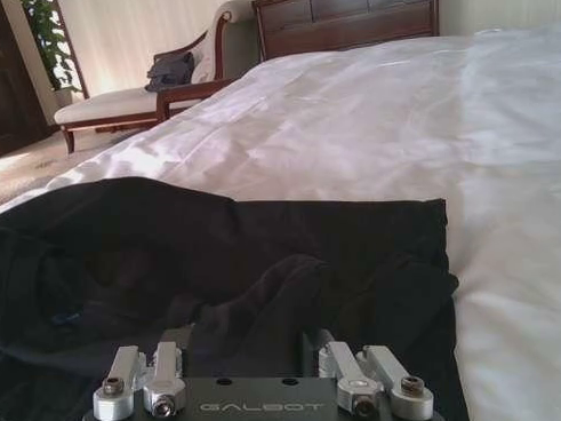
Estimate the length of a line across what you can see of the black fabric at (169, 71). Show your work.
Actual span ≈ 38.7 cm
Edges: (148, 77), (194, 65)
Span in pixels = sqrt((194 - 148)^2 + (77 - 65)^2) = 48 px
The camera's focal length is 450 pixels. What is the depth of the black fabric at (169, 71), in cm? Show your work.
Distance from the camera = focal length * actual span / span in pixels = 450 * 38.7 / 48 = 362.8 cm
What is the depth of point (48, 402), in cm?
29.4
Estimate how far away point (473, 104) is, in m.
0.66
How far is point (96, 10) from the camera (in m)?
4.09
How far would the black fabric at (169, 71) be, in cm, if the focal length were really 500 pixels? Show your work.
Distance from the camera = focal length * actual span / span in pixels = 500 * 38.7 / 48 = 403.1 cm
